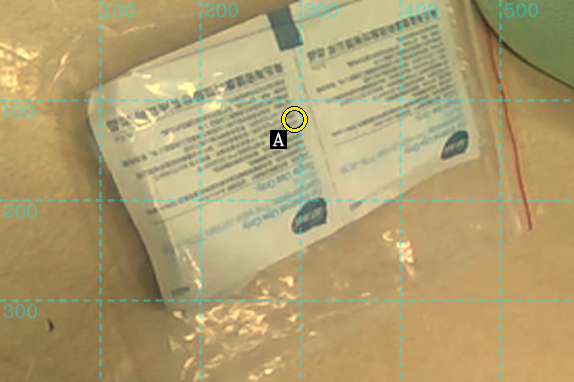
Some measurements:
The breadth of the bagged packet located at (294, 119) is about 81 millimetres.
